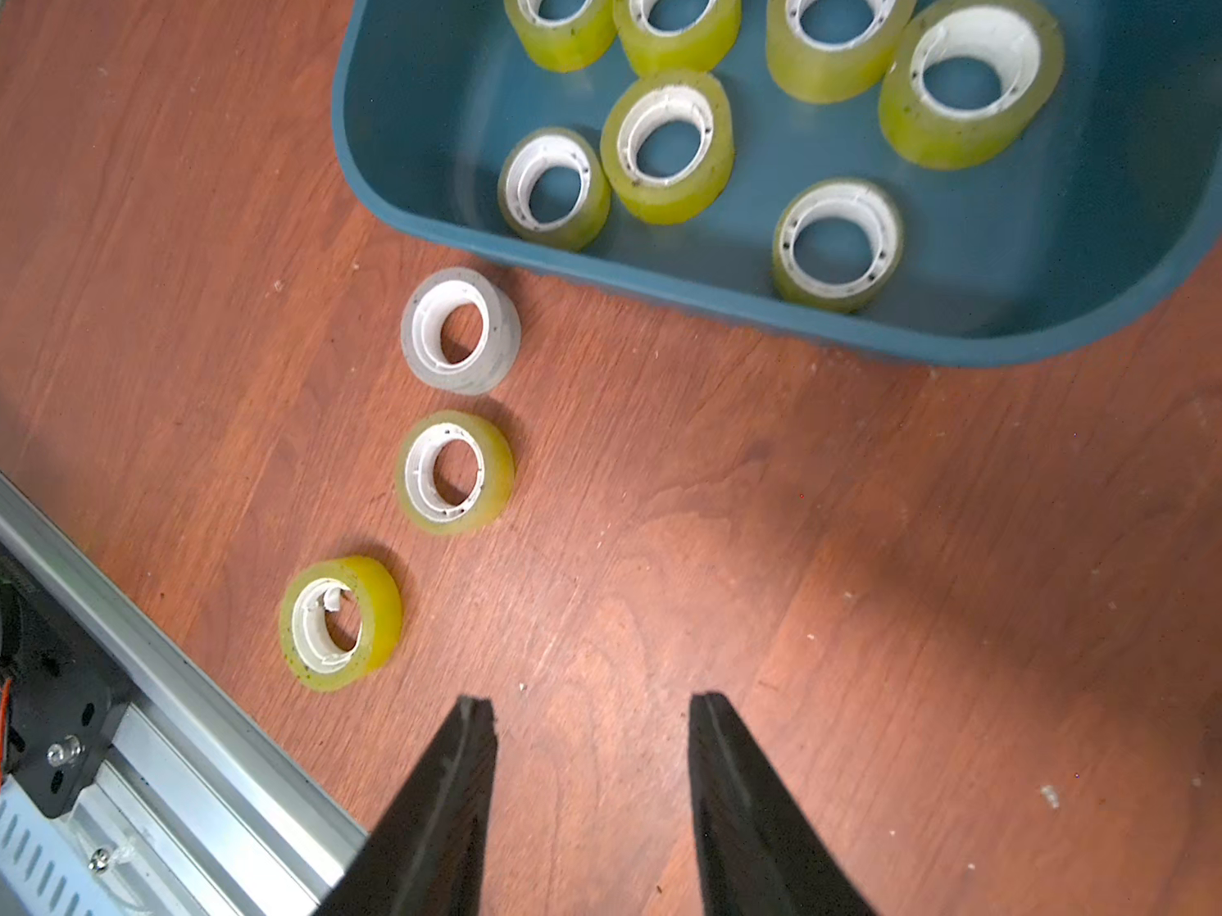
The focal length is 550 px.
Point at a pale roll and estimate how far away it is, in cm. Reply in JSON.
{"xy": [501, 333], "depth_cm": 21.8}
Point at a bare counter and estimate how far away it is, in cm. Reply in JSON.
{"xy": [942, 571], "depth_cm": 18.2}
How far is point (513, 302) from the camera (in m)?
0.237
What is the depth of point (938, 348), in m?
0.127
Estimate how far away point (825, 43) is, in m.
0.204
